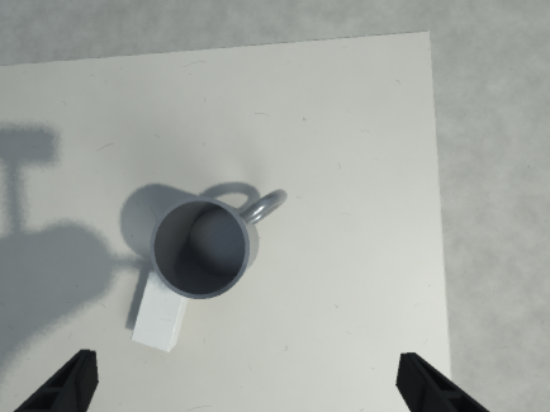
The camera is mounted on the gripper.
How far does the box at (159, 315) lie from the point of view of this shot? No need to be exact. 34cm
So how far away from us is the mug at (208, 244) in this picture? No need to be exact. 37cm
What distance separates point (404, 0) from the camera? No need to be exact. 112cm
From the camera, how far is point (506, 69)? No need to be exact. 110cm
Distance, point (107, 330) to the box at (159, 315)? No need to be exact. 7cm
distance from camera to point (107, 330)? No need to be exact. 37cm
